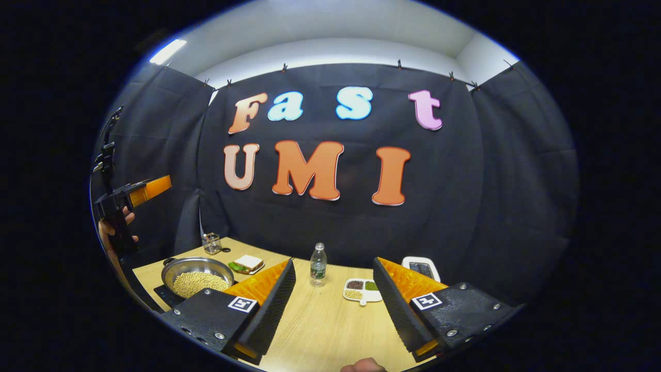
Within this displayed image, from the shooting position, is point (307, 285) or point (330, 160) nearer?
point (307, 285)

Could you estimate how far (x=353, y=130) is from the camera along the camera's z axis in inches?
29.29

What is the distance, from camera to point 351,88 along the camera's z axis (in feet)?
2.405

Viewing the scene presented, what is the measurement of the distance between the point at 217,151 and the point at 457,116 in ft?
4.872

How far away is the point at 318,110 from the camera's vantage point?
2.527 feet

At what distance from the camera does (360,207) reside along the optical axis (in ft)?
2.536

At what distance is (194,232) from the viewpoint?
32.06 inches

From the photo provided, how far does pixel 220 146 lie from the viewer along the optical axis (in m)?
0.894

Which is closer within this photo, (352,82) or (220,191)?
(352,82)

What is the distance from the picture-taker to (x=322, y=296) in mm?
497

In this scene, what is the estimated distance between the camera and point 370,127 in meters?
0.727

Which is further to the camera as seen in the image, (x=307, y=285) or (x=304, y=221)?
(x=304, y=221)

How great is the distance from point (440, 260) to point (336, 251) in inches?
23.07

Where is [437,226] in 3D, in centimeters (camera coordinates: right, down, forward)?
(53.1, 20.9, 69.6)

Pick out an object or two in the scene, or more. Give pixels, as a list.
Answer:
- plate (257, 269)
- induction cooktop (167, 296)
- table (330, 330)

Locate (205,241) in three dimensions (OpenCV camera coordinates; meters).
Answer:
(-0.640, 0.297, 0.625)

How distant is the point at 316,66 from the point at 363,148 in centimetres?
67.6

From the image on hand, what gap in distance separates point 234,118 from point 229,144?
8.26 inches
